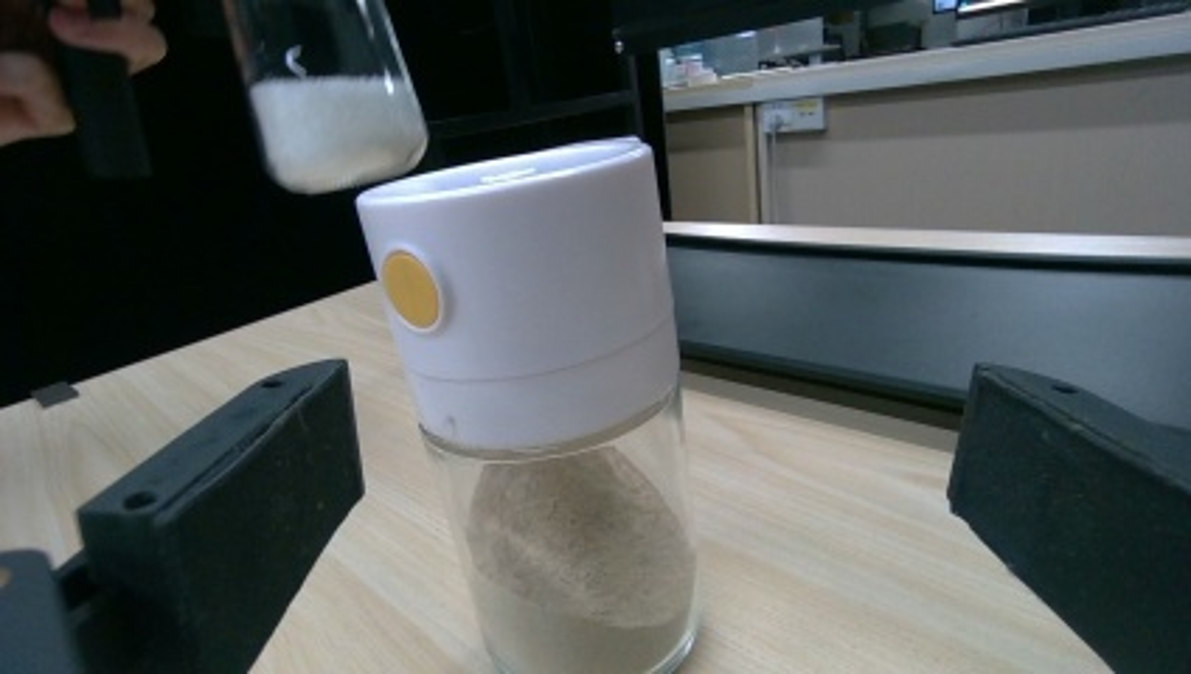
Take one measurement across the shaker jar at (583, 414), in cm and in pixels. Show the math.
Physical size: about 5.5 cm
Endpoints: (424, 445), (677, 396)
Size in pixels = sqrt((677 - 424)^2 + (445 - 396)^2) = 258 px
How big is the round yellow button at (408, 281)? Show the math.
Physical size: about 1.4 cm
Endpoints: (394, 254), (431, 326)
Size in pixels = sqrt((431 - 394)^2 + (326 - 254)^2) = 81 px
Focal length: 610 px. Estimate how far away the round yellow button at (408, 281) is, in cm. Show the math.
Distance = focal length * physical size / size in pixels = 610 * 1.4 / 81 = 10.5 cm
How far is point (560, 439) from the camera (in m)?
0.12
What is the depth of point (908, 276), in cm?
39.2
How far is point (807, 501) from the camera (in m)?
0.21
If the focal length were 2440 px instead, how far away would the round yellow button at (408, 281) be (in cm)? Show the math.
Distance = focal length * physical size / size in pixels = 2440 * 1.4 / 81 = 42.2 cm
